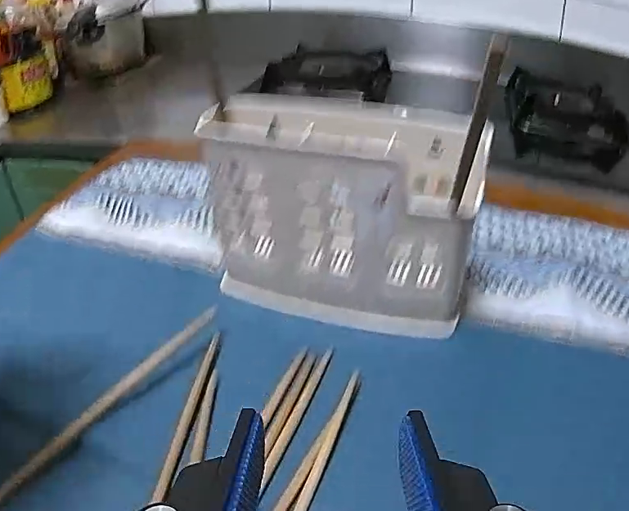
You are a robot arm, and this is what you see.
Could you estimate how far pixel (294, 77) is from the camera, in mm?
858 mm.
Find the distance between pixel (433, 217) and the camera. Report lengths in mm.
I'd say 309 mm.
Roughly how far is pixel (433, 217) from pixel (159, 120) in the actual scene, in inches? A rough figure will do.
I'd say 26 in.
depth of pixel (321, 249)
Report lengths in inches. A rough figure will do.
Maybe 14 in.
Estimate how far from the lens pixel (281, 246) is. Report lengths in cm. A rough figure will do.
Close to 36 cm.
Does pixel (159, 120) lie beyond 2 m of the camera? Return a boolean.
False
